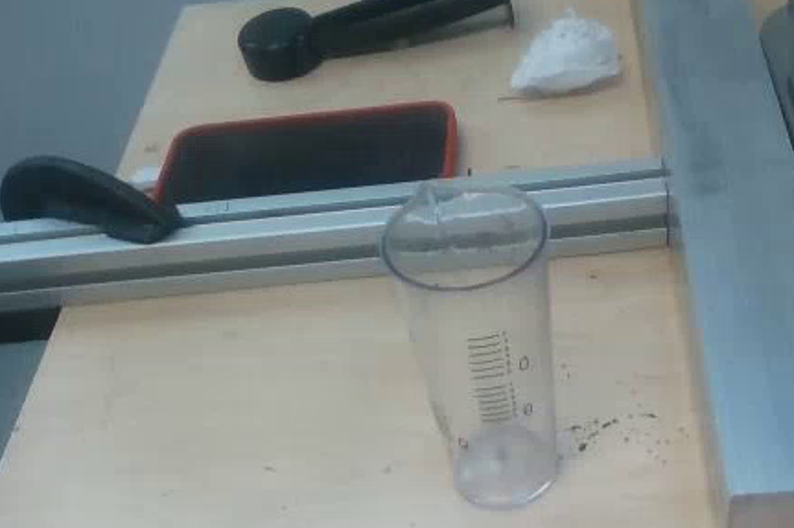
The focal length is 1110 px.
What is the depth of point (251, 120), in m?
0.580
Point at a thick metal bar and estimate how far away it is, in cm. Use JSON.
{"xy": [765, 273], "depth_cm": 40.8}
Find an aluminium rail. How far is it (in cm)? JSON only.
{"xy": [277, 236], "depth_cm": 49.2}
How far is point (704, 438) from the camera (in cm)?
39.5
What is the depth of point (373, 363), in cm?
47.1
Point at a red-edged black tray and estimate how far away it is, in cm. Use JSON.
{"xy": [303, 149], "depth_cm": 55.4}
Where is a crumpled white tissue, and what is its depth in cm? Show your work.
Location: (566, 52)
Opposite edges: (519, 60), (618, 46)
Size in the image = sqrt((618 - 519)^2 + (60 - 46)^2) = 100 px
Actual size: about 5.2 cm
Distance from the camera = focal length * actual size / size in the image = 1110 * 5.2 / 100 = 57.7 cm
